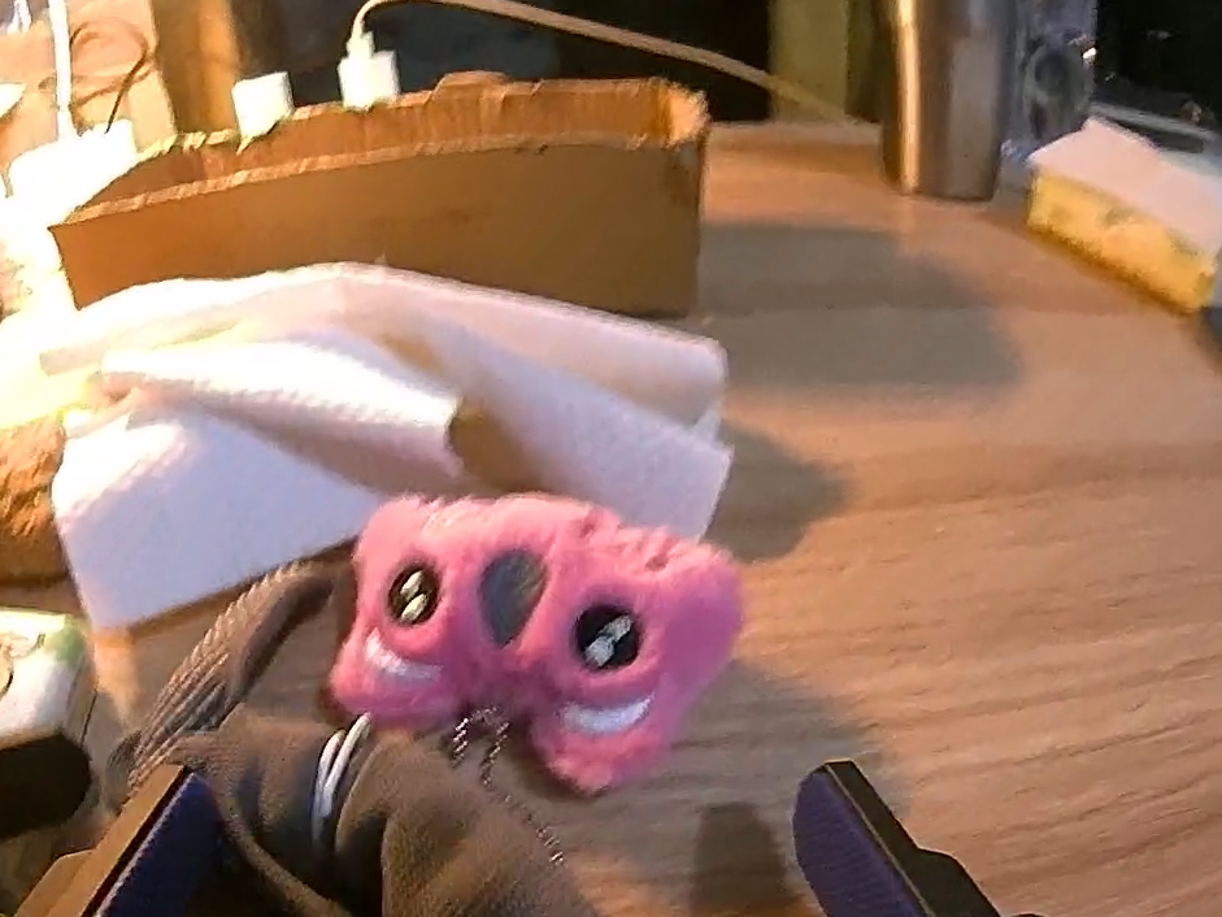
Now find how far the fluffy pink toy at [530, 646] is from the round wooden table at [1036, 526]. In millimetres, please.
~141mm

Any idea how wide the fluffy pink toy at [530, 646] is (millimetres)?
Somewhere near 44mm.

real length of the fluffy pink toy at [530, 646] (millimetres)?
It's 71mm long.

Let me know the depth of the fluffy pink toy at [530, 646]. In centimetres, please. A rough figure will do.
The fluffy pink toy at [530, 646] sits about 14cm away.

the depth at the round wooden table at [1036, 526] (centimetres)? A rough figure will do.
17cm from the camera.

